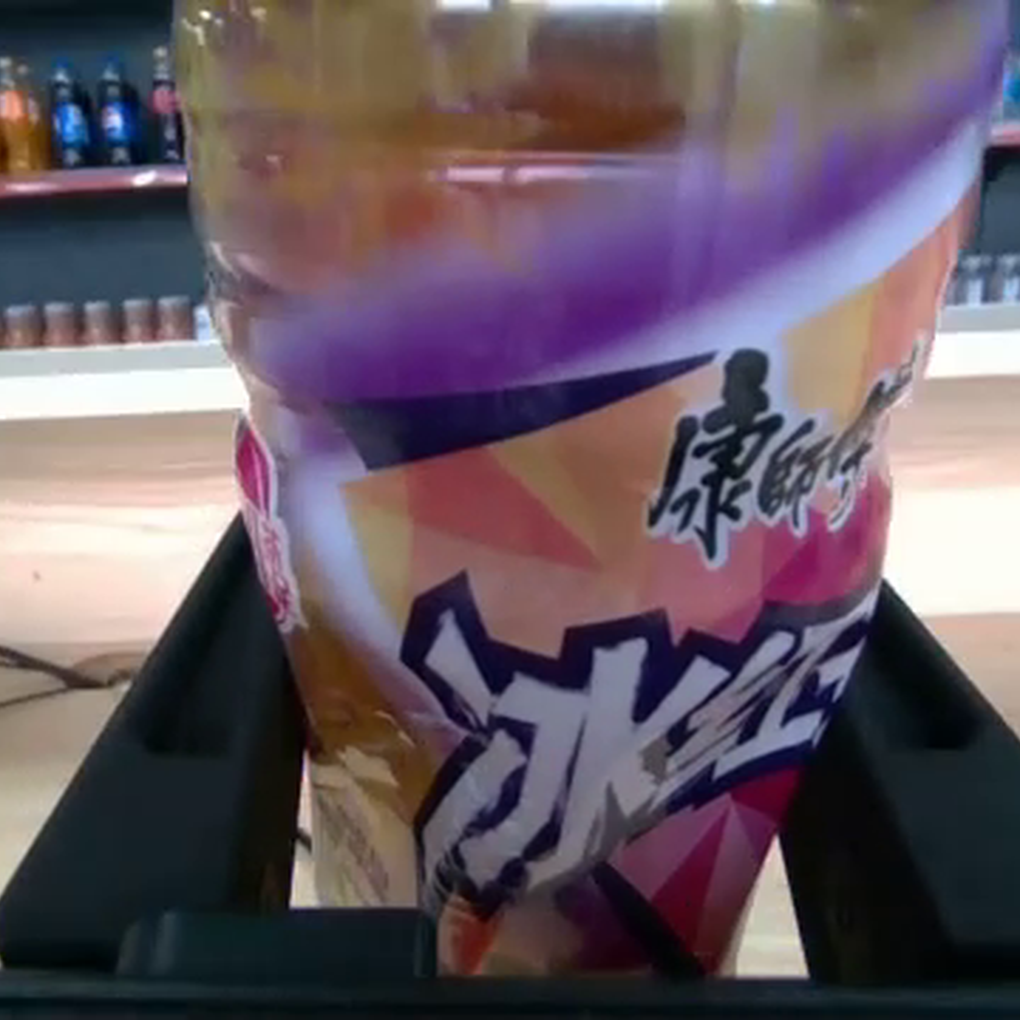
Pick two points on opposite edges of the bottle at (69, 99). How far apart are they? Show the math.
Physical size ≈ 17.3 cm
Endpoints: (66, 62), (76, 164)
Size in pixels = √((76 - 66)² + (164 - 62)²) = 102 px
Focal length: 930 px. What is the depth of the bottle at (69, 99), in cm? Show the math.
Depth = focal length × physical size / size in pixels = 930 × 17.3 / 102 = 157.7 cm
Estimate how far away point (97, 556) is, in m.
0.54
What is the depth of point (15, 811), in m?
0.40
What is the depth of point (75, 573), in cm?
54.8
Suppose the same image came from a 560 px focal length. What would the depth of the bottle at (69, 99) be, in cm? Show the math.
Depth = focal length × physical size / size in pixels = 560 × 17.3 / 102 = 95.0 cm
